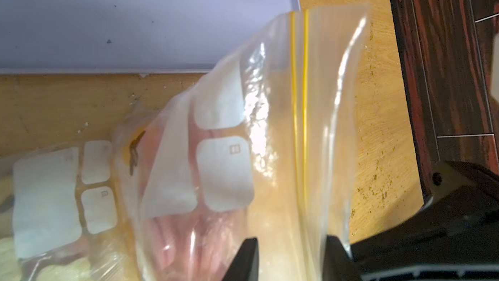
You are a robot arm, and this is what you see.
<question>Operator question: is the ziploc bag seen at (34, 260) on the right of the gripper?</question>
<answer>no</answer>
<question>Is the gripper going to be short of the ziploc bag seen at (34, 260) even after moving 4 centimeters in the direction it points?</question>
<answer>no</answer>
